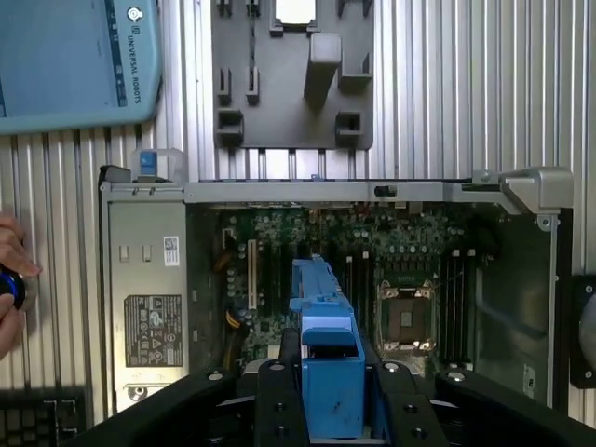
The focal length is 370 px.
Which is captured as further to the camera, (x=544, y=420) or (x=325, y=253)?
(x=325, y=253)

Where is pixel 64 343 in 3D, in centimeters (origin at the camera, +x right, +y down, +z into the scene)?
(-31.5, 15.6, 49.0)

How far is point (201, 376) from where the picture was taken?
0.099m

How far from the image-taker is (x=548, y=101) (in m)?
0.485

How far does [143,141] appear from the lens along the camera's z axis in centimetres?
47.0

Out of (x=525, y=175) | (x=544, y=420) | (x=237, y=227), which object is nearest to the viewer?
(x=544, y=420)

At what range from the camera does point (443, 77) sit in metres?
0.480

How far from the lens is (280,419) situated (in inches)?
3.12

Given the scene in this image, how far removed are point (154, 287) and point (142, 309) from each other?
0.074 feet

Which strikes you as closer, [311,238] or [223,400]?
[223,400]

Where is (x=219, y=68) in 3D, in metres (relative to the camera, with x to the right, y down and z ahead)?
(-0.095, -0.193, 0.441)

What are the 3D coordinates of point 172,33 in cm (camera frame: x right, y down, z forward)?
(-16.0, -24.9, 46.6)

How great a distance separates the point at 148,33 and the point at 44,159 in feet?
0.710

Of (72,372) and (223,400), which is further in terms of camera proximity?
(72,372)

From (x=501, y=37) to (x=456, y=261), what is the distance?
11.93 inches

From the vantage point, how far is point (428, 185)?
1.039 ft

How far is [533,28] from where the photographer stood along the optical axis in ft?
1.584

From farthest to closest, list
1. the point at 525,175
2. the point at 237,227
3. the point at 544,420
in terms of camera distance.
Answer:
the point at 237,227
the point at 525,175
the point at 544,420

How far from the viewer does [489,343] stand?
1.474 feet

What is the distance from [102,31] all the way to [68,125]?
4.70 inches

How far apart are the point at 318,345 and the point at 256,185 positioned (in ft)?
0.685

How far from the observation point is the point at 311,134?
474 millimetres

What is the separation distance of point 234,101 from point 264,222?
15.9 centimetres
